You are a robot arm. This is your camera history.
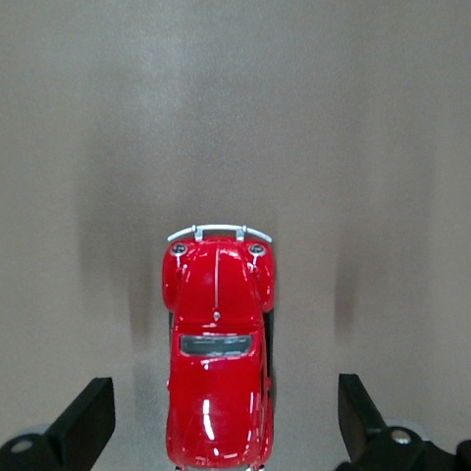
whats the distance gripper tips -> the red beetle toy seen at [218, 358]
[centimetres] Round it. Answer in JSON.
{"value_cm": 3}
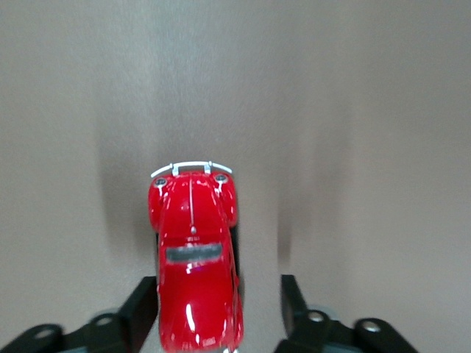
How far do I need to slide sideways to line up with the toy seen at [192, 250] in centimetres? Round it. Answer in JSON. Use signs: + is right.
{"right_cm": -1}
